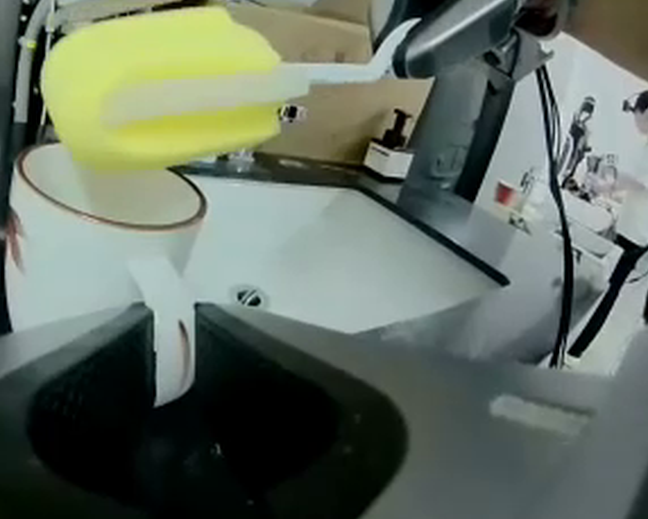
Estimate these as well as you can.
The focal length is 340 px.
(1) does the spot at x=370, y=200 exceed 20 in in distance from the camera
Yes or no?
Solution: yes
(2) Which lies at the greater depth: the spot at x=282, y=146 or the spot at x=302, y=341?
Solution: the spot at x=282, y=146
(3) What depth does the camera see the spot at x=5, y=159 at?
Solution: around 9.4 in
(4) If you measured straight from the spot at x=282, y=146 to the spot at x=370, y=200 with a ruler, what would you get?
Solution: around 7.1 in
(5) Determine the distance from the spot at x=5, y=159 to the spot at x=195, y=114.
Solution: around 12.8 in
